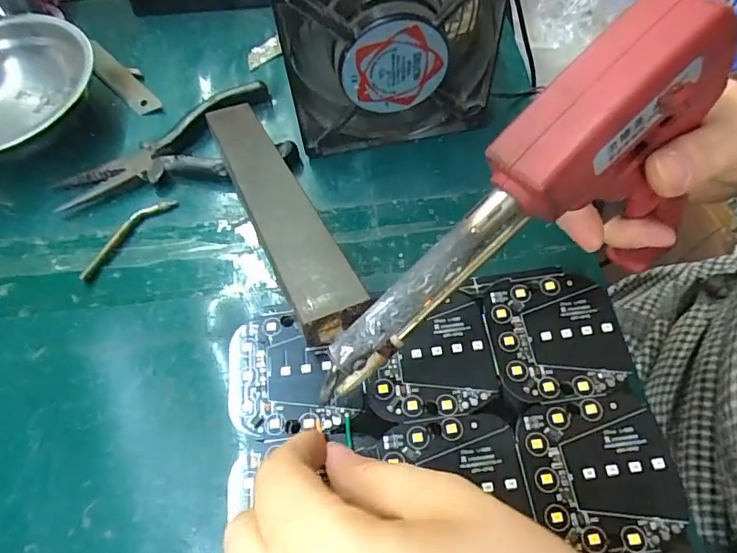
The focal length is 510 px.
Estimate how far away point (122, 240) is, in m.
0.310
